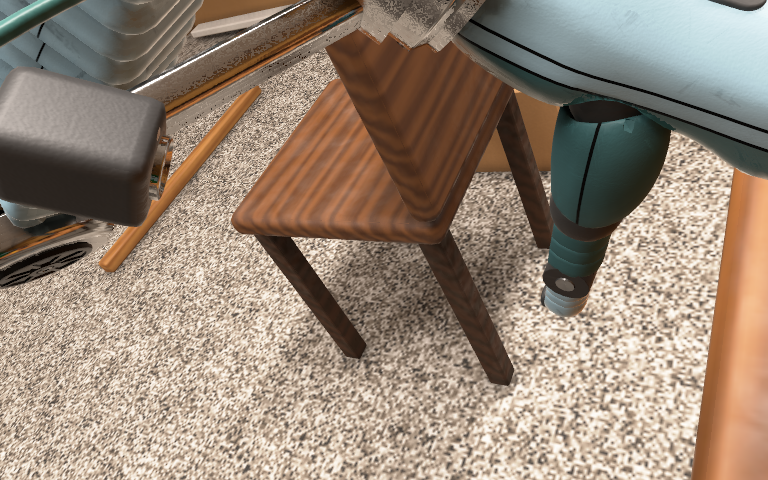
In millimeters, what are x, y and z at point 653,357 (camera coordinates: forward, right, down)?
(1166, 498, 217)

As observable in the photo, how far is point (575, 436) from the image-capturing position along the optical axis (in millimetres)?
1122

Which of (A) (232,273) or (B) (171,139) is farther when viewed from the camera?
(A) (232,273)

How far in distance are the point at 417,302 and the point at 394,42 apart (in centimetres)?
80.9

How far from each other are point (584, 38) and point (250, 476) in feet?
4.499

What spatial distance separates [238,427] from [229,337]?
0.963 ft

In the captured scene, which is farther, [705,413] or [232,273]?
[232,273]

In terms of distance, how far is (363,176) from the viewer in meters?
1.076

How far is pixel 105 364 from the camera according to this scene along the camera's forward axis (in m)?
1.799

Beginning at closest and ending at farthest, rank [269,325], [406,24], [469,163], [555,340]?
[406,24] → [469,163] → [555,340] → [269,325]

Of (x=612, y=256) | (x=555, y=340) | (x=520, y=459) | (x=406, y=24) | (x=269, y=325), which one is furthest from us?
(x=269, y=325)

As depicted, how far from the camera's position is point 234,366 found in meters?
1.586

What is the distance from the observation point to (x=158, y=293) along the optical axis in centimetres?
193.9

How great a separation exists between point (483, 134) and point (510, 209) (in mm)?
568

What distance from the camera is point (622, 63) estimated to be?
117mm

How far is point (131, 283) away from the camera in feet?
6.688

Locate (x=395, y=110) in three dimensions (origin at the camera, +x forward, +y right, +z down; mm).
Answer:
(798, 15, -164)

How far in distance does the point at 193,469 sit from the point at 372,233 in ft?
2.576

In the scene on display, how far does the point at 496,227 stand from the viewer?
1561mm

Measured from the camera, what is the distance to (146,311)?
6.230 ft

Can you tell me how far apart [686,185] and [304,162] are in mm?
861

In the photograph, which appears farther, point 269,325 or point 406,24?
point 269,325

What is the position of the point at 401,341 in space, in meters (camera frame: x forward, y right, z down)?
(1.429, 0.040, 0.230)
